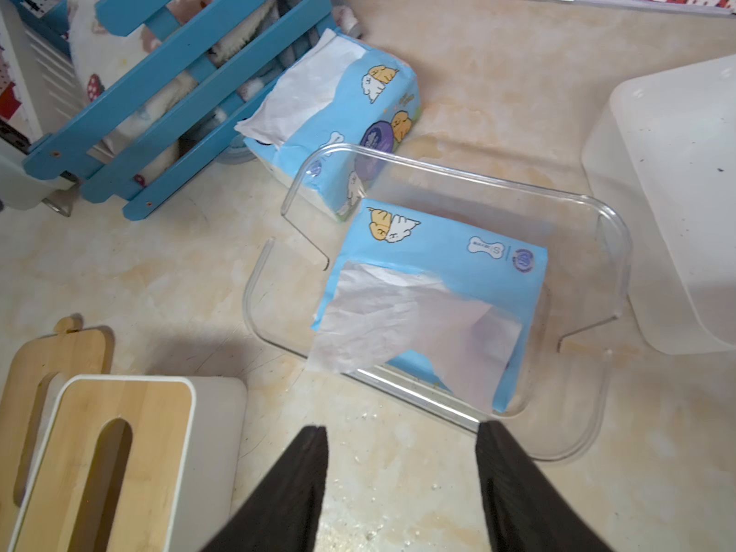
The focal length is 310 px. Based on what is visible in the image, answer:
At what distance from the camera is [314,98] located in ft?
0.909

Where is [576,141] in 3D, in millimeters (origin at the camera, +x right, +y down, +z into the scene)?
(191, -115, 263)

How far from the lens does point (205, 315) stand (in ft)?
1.031

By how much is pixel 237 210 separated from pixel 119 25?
0.152 m

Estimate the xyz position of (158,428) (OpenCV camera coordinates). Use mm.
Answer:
(-142, 98, 229)

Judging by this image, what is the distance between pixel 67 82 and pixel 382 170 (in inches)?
14.12

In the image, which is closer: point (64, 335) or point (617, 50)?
point (617, 50)

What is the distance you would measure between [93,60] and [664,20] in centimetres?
57.0

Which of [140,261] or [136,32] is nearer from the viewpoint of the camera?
[136,32]

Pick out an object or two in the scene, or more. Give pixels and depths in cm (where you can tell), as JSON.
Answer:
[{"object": "clear tissue box", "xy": [618, 229]}, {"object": "open white box", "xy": [719, 191], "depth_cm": 21.8}]

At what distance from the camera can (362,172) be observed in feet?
0.928

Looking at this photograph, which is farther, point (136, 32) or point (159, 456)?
point (136, 32)

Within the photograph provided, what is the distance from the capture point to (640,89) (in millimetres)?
209

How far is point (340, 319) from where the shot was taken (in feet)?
0.569

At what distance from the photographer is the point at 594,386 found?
21.0cm

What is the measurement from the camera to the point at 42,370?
334 millimetres

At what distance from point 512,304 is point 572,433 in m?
0.107

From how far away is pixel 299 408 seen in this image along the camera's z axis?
264mm
